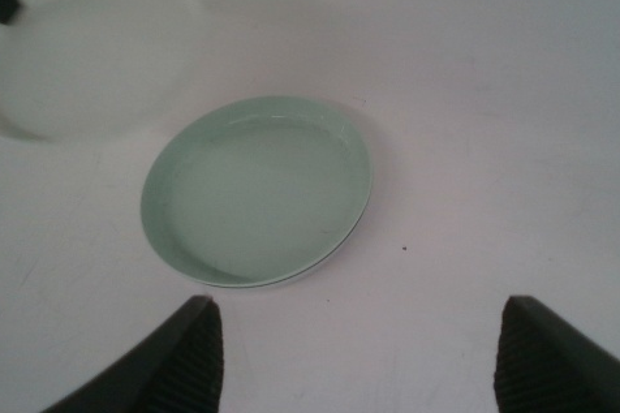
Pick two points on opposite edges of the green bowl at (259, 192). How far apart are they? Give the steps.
True span ≈ 18.5 cm
Opposite edges: (152, 244), (361, 139)
Span in the image = sqrt((361 - 152)^2 + (244 - 139)^2) = 234 px
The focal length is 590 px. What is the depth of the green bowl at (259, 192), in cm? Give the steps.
Depth = focal length * true span / span in the image = 590 * 18.5 / 234 = 46.6 cm
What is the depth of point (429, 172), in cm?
48.2
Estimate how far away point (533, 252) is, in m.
0.43
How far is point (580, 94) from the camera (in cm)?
50.7
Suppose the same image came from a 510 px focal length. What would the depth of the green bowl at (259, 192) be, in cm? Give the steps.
Depth = focal length * true span / span in the image = 510 * 18.5 / 234 = 40.3 cm
